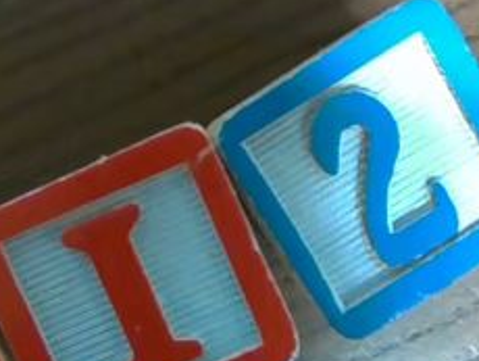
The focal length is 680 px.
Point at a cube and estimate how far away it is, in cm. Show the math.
Pixel: (392, 182)
Endpoints: (317, 57), (455, 278)
Size in the image = √((455 - 317)² + (278 - 57)²) = 261 px
Actual size ≈ 2.9 cm
Distance from the camera = focal length · actual size / size in the image = 680 · 2.9 / 261 = 7.6 cm
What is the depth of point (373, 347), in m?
0.11
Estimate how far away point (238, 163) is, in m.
0.07
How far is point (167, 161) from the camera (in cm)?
7.5
